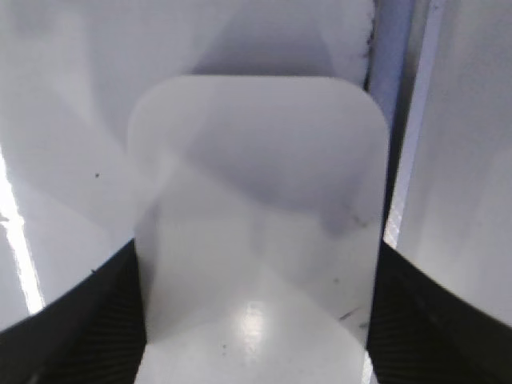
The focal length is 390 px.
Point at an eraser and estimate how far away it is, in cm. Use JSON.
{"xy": [256, 225], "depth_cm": 9.4}
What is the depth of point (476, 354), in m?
0.062
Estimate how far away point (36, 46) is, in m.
0.108
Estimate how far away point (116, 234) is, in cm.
13.4
